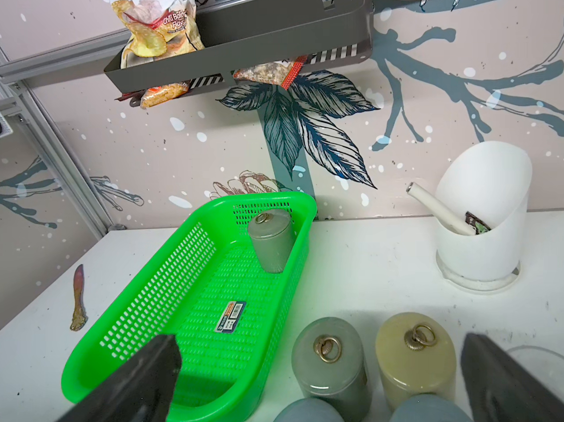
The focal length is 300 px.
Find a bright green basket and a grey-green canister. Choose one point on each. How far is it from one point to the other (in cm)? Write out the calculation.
Bright green basket: pixel (204, 271), depth ~ 58.7 cm
Grey-green canister: pixel (329, 361), depth ~ 30.5 cm
Difference in the image plane ~ 23.3 cm
Depth difference = 58.7 - 30.5 = 28.2 cm
Straight-line distance = sqrt(difference in the image plane**2 + depth difference**2) = sqrt(23.3**2 + 28.2**2) = 36.6 cm
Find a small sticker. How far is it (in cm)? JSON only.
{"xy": [231, 315], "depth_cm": 49.5}
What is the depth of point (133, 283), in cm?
46.7
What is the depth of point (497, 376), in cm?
7.7
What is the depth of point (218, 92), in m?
0.628
